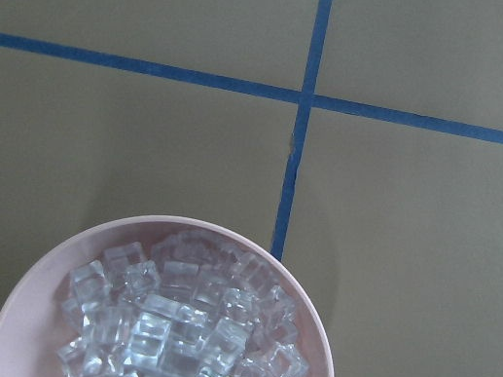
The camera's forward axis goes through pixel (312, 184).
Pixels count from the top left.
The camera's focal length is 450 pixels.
Question: Tell me the x, y and z of the ice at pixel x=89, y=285 as seen from the camera, in millimeters, with x right, y down, z forward.
Answer: (-146, 67, 295)

